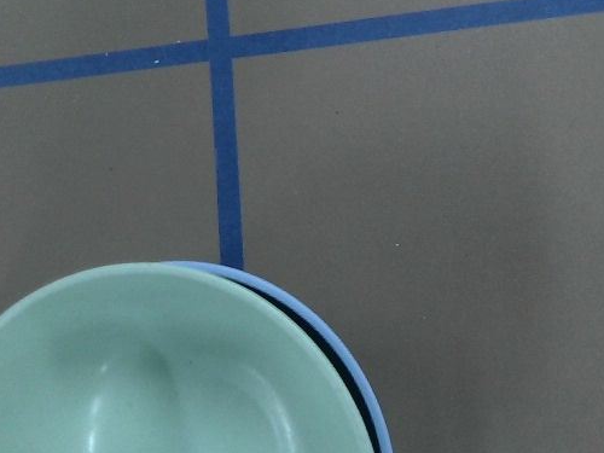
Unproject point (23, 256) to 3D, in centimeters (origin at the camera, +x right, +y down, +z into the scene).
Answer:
(-12.2, 1.3, 25.1)

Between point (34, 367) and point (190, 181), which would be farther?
point (190, 181)

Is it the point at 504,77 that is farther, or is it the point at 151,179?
the point at 151,179

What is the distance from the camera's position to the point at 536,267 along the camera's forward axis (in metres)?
0.216

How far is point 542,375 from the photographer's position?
0.214 m

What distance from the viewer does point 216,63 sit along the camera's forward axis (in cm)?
24.2

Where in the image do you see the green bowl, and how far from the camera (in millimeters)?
(145,399), 208 millimeters

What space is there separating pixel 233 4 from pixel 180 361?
151 mm

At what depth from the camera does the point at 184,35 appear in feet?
0.803

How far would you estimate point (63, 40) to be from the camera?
25.4 centimetres

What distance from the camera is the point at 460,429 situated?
21.7 cm

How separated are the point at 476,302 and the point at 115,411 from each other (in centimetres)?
14.2

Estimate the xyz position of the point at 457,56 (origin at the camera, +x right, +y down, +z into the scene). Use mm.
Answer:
(64, -70, 225)

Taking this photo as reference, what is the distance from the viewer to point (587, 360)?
21.1 cm

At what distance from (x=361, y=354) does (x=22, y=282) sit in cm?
15.1

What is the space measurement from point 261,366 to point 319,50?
0.131m

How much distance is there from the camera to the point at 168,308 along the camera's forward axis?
190 mm

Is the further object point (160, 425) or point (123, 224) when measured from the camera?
point (123, 224)
